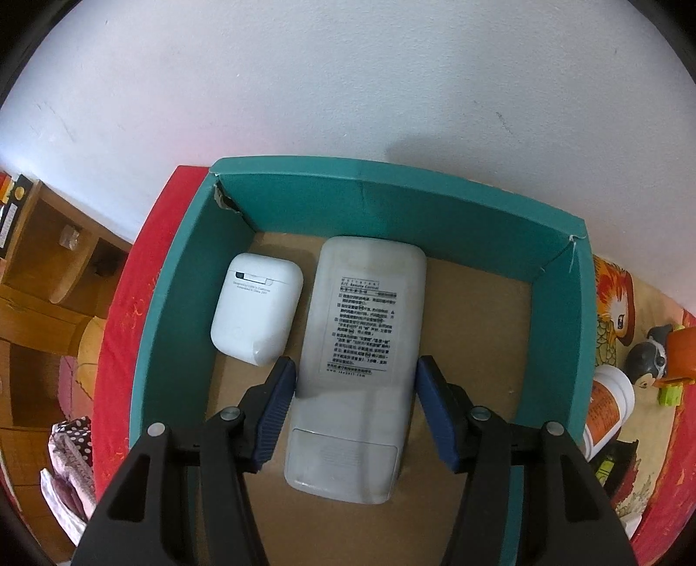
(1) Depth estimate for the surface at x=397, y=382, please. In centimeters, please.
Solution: 9.8cm
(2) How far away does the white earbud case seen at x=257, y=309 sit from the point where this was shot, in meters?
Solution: 0.112m
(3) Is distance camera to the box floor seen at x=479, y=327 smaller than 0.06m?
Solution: No
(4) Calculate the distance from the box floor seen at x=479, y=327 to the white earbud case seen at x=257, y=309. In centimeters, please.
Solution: 10.1cm
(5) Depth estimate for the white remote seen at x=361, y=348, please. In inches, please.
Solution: 4.0in
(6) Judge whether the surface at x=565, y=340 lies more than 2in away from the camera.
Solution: Yes
